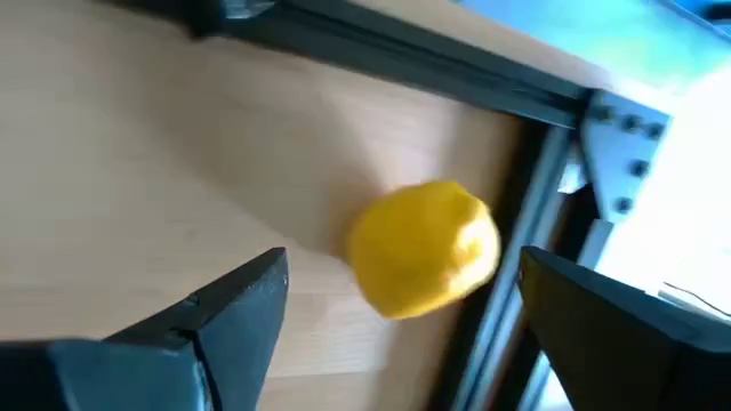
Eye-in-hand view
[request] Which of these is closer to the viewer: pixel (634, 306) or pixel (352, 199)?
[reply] That would be pixel (634, 306).
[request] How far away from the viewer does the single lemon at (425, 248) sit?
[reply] I'd say 129mm.
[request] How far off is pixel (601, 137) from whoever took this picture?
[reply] Approximately 178mm.
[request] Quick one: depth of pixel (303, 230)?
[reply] Maybe 164mm.
